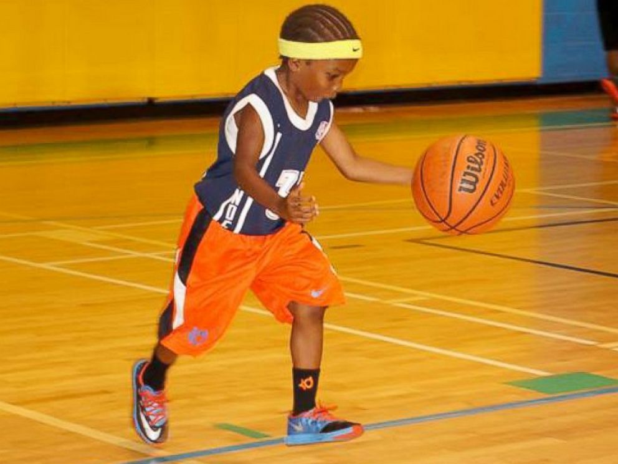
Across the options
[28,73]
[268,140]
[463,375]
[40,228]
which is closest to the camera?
[268,140]

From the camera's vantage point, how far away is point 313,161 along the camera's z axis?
73.2 ft

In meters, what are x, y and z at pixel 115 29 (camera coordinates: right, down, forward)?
(-1.68, -1.75, 25.87)

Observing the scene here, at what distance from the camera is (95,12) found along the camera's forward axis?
25.6 m

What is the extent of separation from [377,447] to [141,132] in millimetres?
16468

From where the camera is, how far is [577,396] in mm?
9970

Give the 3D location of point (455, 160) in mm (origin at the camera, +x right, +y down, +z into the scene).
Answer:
(457, -222, 9301)

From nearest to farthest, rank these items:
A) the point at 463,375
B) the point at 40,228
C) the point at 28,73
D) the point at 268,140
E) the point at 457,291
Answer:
the point at 268,140 → the point at 463,375 → the point at 457,291 → the point at 40,228 → the point at 28,73

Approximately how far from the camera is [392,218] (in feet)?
57.5

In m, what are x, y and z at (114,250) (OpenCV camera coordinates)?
(-1.01, 0.10, 15.50)

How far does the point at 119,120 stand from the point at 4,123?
1.44 m

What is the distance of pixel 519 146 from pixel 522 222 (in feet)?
21.3

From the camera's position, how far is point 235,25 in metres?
27.1

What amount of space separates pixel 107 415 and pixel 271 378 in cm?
108

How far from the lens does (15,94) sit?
82.5ft

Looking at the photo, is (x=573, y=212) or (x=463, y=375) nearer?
(x=463, y=375)

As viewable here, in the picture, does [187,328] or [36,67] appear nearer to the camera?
[187,328]

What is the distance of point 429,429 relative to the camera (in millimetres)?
9231

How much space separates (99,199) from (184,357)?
7.55 m

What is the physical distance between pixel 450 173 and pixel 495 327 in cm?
291

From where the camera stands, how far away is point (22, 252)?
1528cm

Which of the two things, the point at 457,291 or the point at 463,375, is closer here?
the point at 463,375

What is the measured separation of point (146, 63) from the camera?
26305 millimetres
